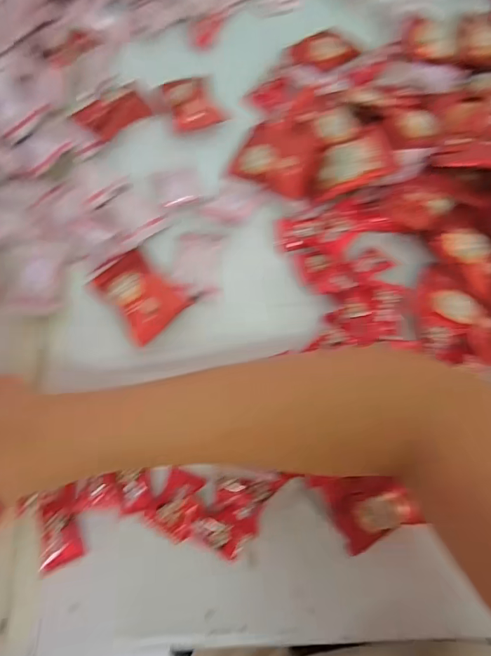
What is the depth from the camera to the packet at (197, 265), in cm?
32.4
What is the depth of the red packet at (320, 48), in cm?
39.1
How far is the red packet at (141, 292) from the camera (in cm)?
31.8
